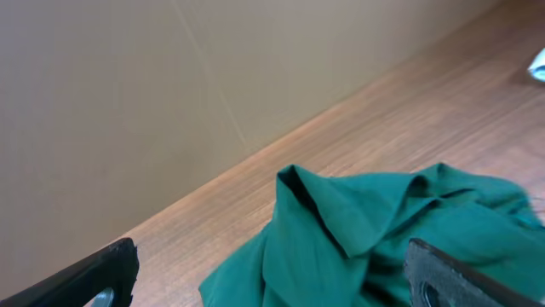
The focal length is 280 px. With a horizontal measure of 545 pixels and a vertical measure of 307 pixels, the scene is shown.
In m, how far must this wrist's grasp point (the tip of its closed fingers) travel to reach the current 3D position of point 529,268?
0.261

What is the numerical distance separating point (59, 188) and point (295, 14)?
47.6cm

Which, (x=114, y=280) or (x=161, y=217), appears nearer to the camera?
(x=114, y=280)

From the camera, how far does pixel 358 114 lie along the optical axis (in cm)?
52.2

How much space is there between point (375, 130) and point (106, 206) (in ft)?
1.607

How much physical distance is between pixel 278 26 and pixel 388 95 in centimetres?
24.9

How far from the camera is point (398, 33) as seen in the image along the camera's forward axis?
54.9 centimetres

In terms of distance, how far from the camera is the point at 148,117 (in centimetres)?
44.0

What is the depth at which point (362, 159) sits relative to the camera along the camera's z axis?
43.7 cm

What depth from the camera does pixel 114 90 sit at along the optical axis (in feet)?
1.320

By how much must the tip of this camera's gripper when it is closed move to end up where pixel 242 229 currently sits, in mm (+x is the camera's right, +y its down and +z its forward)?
(-47, 81, 327)

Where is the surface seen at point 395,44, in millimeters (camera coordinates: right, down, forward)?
(249, -223, 560)

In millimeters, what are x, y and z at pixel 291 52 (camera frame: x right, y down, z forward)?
(31, -177, 479)

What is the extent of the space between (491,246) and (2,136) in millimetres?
591

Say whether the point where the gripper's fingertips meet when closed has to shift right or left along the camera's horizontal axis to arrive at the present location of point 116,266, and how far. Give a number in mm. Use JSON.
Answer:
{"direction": "left", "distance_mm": 46}

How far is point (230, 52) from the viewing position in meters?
0.439

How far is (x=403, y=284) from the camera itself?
25.4cm

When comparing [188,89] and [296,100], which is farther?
[296,100]

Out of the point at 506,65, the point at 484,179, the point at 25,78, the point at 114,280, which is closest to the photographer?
the point at 114,280

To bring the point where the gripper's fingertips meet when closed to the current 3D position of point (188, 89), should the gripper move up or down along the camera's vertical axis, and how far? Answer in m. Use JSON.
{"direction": "up", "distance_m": 0.138}

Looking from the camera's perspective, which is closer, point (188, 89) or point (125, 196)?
point (188, 89)

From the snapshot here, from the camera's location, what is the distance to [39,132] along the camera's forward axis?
1.283 ft

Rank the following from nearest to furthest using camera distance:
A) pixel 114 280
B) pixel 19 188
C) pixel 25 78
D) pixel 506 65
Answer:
pixel 114 280, pixel 25 78, pixel 19 188, pixel 506 65

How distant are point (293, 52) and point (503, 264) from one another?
1.317 ft

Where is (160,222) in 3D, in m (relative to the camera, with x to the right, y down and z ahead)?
(-0.209, 0.125, 0.510)

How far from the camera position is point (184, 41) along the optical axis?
405 mm

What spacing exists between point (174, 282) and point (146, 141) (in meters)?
0.226
